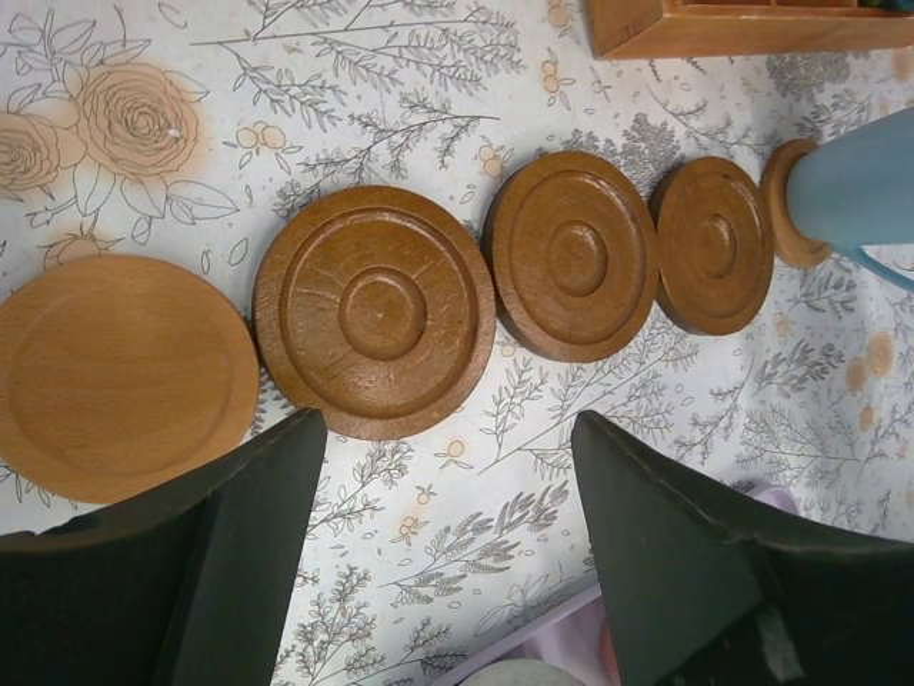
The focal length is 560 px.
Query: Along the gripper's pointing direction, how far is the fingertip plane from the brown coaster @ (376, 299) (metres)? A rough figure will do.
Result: About 0.09 m.
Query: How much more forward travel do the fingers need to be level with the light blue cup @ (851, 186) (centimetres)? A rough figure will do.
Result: About 21 cm.
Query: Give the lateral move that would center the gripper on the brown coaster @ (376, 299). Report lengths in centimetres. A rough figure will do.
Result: Left 3 cm.
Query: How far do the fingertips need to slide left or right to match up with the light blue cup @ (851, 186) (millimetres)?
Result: Right 241 mm.
